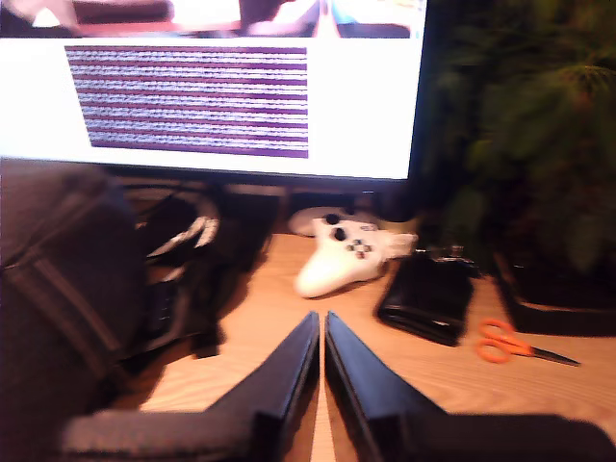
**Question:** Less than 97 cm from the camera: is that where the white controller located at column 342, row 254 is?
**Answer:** Yes

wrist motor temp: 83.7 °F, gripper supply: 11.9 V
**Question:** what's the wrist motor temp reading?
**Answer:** 83.7 °F

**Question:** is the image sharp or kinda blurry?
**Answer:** It's fairly soft and blurry, and the screen is overexposed.

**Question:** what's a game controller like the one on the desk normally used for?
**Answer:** It's used for playing video games.

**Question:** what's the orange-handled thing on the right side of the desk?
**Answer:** It's a pair of scissors.

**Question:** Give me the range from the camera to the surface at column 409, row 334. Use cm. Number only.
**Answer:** 45.5

